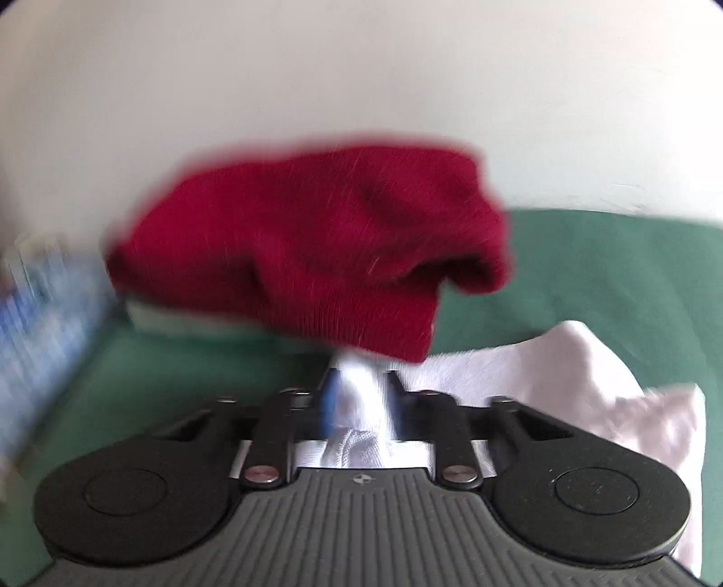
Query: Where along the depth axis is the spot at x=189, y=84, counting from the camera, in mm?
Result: 326 mm
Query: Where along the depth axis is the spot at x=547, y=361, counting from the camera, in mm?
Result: 182 mm
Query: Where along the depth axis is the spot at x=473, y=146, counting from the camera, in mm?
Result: 315 mm
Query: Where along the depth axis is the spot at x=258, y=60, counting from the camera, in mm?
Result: 299 mm
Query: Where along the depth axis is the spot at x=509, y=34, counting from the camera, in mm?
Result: 225 mm
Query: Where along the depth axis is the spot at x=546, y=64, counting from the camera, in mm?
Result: 234 mm
